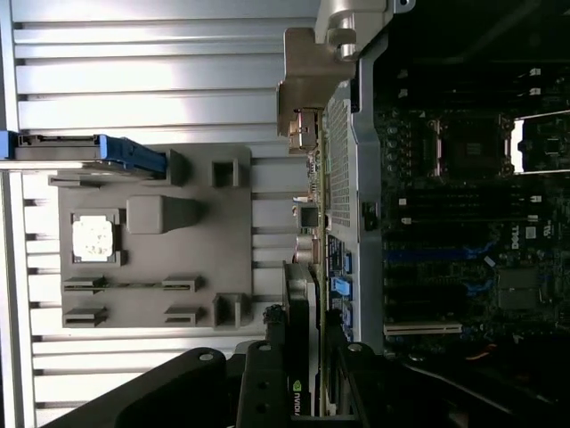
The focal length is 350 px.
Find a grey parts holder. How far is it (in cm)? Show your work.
Location: (147, 247)
Endpoints: (60, 237), (250, 235)
Span in the image = sqrt((250 - 60)^2 + (237 - 235)^2) = 190 px
True span ≈ 21.7 cm
Depth = focal length * true span / span in the image = 350 * 21.7 / 190 = 40.0 cm
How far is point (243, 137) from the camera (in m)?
0.40
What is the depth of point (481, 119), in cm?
38.6
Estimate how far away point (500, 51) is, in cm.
35.6
